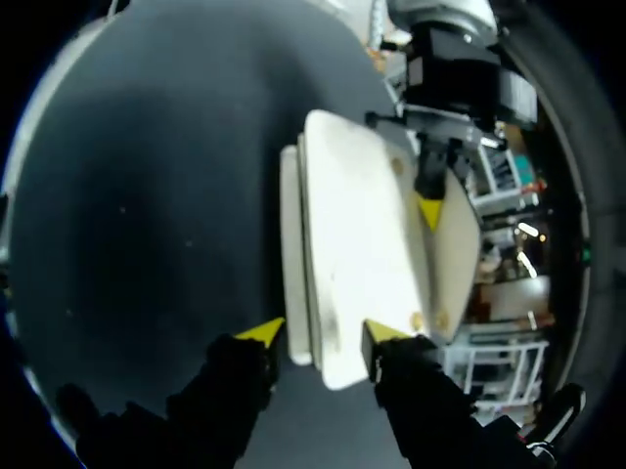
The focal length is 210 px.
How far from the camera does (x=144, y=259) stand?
0.308 ft

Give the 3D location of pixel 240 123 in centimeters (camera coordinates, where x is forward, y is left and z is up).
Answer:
(15.4, 7.4, 10.7)

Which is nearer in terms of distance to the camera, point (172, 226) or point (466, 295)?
point (172, 226)

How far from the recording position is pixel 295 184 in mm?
153

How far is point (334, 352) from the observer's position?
4.66 inches

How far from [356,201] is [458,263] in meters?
0.099

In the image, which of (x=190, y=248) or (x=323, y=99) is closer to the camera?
(x=190, y=248)

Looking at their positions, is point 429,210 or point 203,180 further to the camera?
point 429,210

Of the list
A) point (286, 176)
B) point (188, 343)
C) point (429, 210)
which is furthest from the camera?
point (429, 210)

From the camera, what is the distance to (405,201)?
0.186 metres

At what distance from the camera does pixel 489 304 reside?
2.847 meters

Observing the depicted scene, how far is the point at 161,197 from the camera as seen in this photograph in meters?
0.106

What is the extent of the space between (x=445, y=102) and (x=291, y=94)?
177 millimetres

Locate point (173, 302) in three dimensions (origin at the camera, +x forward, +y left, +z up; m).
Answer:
(0.103, 0.094, -0.037)

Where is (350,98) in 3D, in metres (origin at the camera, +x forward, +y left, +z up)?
(0.300, -0.048, 0.255)

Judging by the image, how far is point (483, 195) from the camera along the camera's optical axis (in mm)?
2025

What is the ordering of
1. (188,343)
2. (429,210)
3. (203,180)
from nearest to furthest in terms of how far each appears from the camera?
(188,343)
(203,180)
(429,210)

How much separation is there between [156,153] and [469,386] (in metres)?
4.079

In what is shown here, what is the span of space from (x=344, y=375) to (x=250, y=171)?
17.1cm

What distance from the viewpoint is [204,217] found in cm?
12.7

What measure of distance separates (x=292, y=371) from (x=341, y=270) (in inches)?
4.00

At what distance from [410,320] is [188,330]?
175 millimetres

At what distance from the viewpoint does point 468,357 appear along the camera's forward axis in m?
2.323
